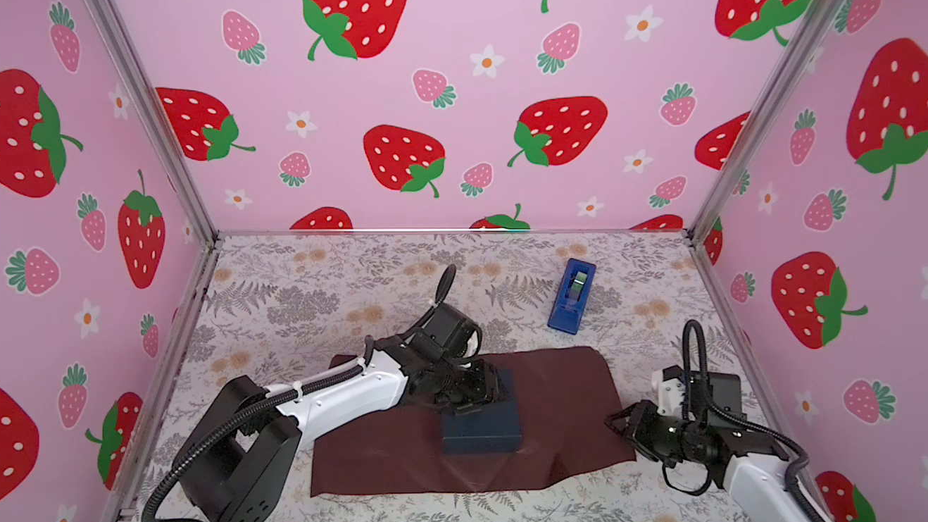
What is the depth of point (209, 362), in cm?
101.8
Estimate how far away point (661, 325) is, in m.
1.078
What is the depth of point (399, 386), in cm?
61.8
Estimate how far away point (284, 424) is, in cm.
47.3
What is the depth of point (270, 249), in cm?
121.2
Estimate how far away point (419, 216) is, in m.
1.241
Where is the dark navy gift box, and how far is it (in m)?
(475, 432), 0.841 m
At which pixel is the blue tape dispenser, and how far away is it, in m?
(568, 307), 1.020 m
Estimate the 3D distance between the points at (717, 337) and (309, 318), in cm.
84.9
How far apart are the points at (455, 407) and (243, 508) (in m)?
0.382
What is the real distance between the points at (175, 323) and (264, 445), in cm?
78.1
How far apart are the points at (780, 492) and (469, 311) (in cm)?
64.6
